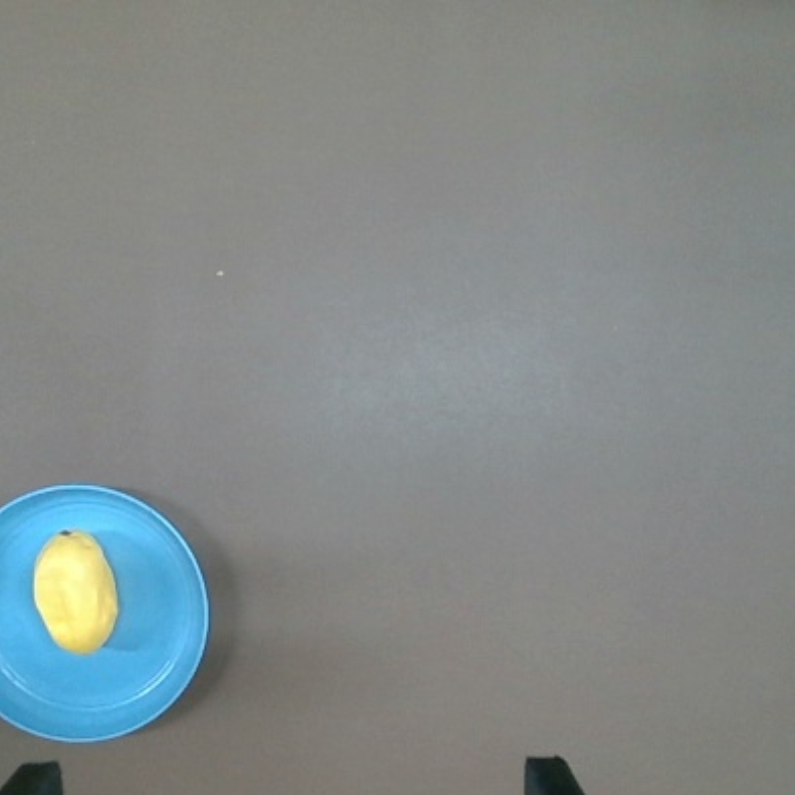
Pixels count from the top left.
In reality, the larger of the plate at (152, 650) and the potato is the plate.
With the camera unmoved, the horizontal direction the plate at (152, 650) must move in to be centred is right.
